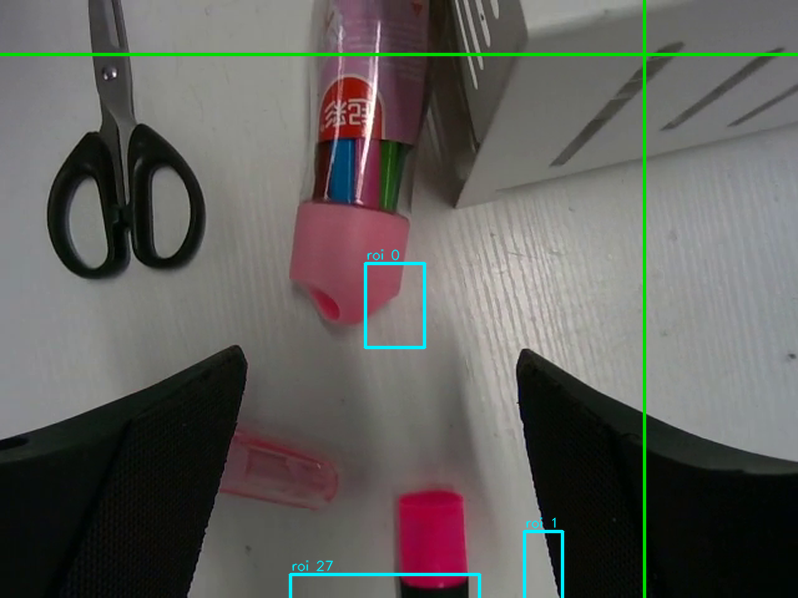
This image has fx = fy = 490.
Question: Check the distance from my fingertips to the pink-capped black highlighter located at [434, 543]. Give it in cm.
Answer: 8.7cm

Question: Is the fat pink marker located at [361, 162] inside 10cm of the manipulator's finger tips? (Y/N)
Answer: Y

